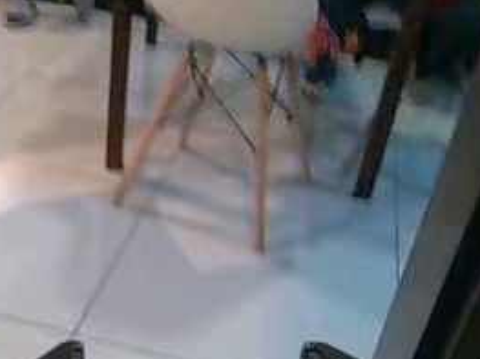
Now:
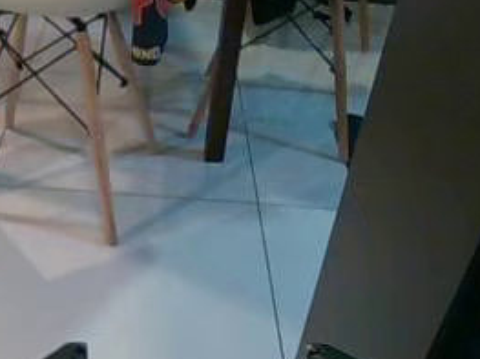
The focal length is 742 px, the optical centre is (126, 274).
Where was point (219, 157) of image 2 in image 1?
[367, 195]
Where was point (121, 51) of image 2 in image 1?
[290, 90]
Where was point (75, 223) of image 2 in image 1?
[229, 231]
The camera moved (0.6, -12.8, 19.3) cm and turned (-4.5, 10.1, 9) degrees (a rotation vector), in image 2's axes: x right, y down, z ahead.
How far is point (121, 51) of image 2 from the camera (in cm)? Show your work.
In image 1: (290, 90)
Lens distortion: small
Corrected for the turn = (290, 90) rotated by (4.5, -10.1, -9) degrees = (124, 18)
Parallax in y = 18 − 51 = -33 px
Pixels from centre = 18 − 274 = -256 px
Depth = (focal length × move down − pixels from centre × move ahead) ÷ parallax = (742 × (-12.8) − (-256) × 19.3) ÷ (-33) = (-9497.6 − (-4940.8)) ÷ (-33) = -4556.8 ÷ (-33) = 138.1 cm
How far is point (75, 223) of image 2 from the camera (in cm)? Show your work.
In image 1: (229, 231)
Lens distortion: small
Corrected for the turn = (229, 231) rotated by (4.5, -10.1, -9) degrees = (86, 167)
Parallax in y = 167 − 223 = -56 px
Pixels from centre = 167 − 274 = -107 px
Depth = (focal length × move down − pixels from centre × move ahead) ÷ parallax = (742 × (-12.8) − (-107) × 19.3) ÷ (-56) = (-9497.6 − (-2065.1)) ÷ (-56) = -7432.5 ÷ (-56) = 132.7 cm
